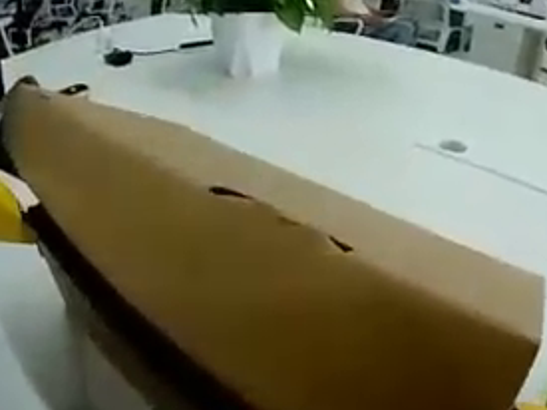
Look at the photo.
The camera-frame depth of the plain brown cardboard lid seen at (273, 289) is 9.5 cm.
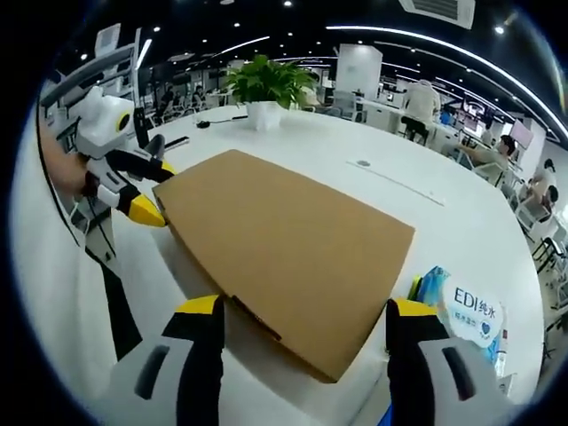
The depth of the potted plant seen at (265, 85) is 54.7 cm.
